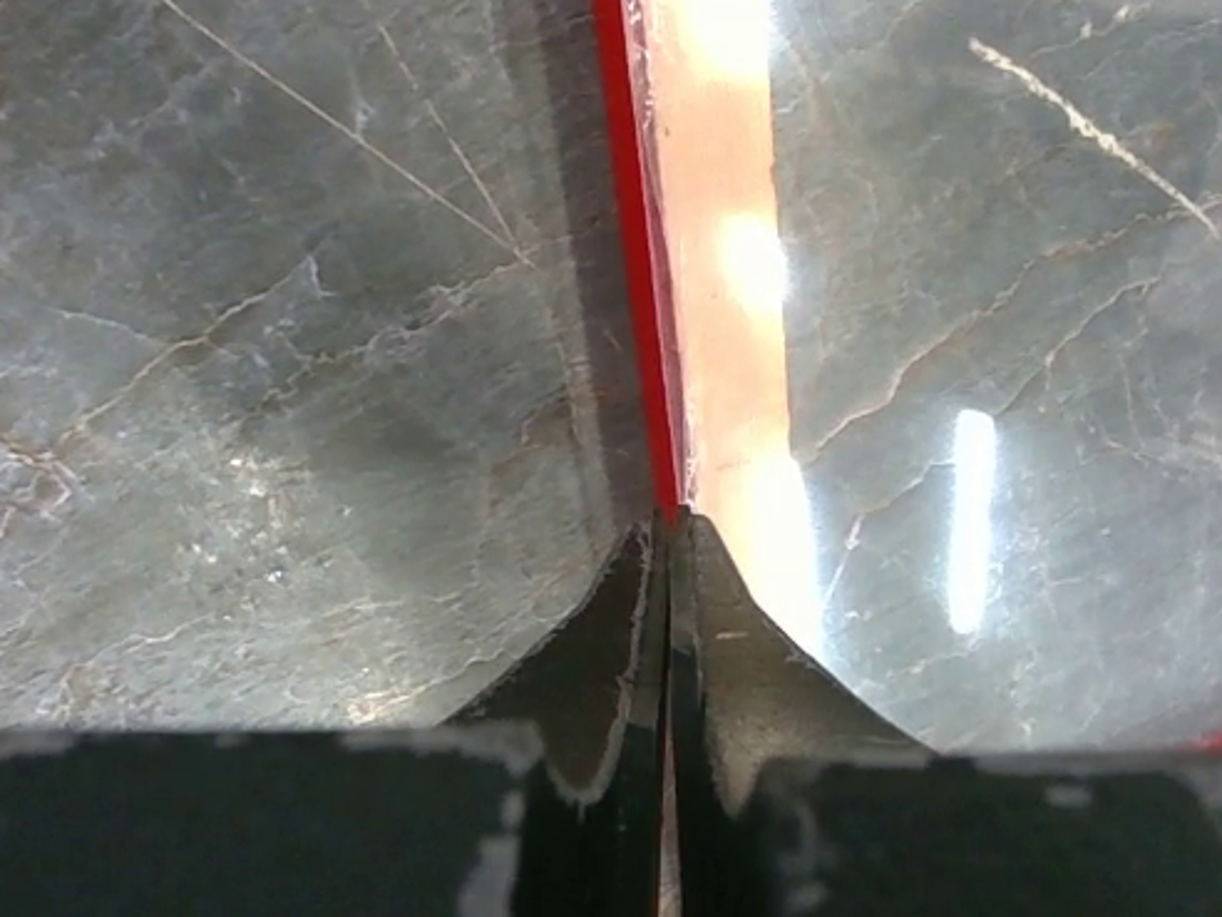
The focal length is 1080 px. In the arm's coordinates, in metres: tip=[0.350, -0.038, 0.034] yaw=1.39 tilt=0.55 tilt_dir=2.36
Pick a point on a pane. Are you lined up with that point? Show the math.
Pane: pixel (1183, 113)
Where the gripper would land: (617, 453)
Gap right in the image ≈ 0.101 m
Gap up in the image ≈ 0.048 m
Image right, in the arm's axes = (cos(yaw), sin(yaw)) = (cos(1.39), sin(1.39)) = (0.180, 0.984)
Image up, in the arm's axes = (-sin(yaw), cos(yaw)) = (-0.984, 0.180)
Move = gap right * image right + gap up * image up = 0.101 * (0.180, 0.984) + 0.048 * (-0.984, 0.180) = (-0.029, 0.108) m
Target = tip + move = (0.350, -0.038) + (-0.029, 0.108) = (0.321, 0.070) m
Length of the move = sqrt((-0.029)^2 + 0.108^2) = 0.112 m
Lined up (within 0.02 m)? 0.112 >= 0.02, so no
